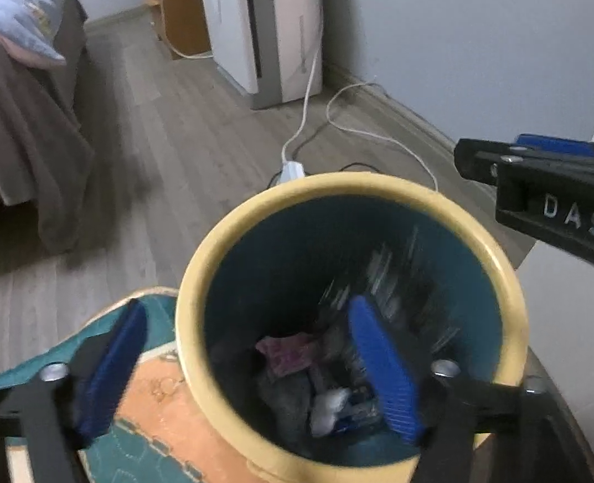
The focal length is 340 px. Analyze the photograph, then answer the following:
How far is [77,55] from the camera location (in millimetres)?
1111

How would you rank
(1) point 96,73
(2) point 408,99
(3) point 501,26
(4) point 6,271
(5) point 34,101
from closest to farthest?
(3) point 501,26 → (5) point 34,101 → (4) point 6,271 → (2) point 408,99 → (1) point 96,73

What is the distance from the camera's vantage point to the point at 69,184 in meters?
0.607

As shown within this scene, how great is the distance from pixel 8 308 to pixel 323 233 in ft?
2.067

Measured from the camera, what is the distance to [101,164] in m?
0.776

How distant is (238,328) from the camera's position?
1.028 ft

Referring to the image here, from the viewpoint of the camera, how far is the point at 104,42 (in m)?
1.651

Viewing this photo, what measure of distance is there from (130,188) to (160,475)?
67.4 cm

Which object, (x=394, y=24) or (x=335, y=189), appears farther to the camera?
(x=394, y=24)

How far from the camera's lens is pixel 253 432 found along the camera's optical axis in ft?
0.571

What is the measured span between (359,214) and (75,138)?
64.2 cm

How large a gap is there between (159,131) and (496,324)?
2.986 ft

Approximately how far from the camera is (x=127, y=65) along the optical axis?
1.277 meters

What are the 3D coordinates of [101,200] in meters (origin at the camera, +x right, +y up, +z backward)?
(-0.445, 0.090, -0.685)

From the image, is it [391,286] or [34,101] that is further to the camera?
[34,101]

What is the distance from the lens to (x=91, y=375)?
6.8cm

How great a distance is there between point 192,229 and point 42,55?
1.529ft

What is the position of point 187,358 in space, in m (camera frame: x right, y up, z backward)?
(-0.067, -0.075, -0.200)

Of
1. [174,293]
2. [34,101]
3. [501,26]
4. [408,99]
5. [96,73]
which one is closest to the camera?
[174,293]

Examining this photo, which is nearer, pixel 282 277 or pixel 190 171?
pixel 282 277

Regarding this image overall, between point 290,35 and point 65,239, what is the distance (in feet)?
2.470

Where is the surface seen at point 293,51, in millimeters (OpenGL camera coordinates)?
(3, 514, -830)

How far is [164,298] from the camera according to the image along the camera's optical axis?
27.4 centimetres
